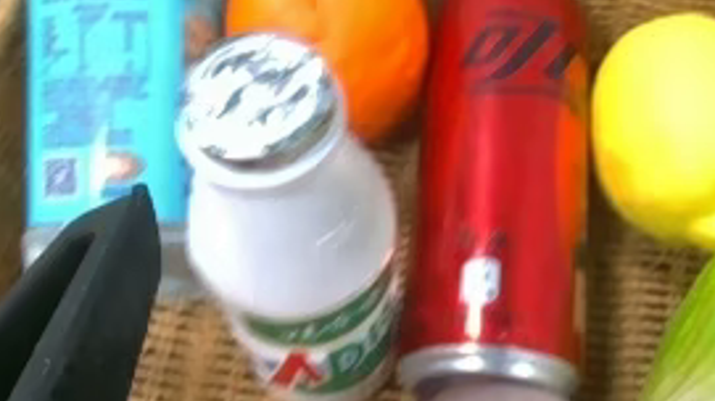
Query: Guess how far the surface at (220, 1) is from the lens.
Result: Approx. 0.289 m
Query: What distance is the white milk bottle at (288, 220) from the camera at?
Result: Approx. 0.180 m
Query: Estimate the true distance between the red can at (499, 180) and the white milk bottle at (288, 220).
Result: Approx. 0.102 m
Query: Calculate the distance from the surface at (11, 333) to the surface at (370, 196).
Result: Approx. 0.112 m
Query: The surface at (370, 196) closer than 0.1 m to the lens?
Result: No
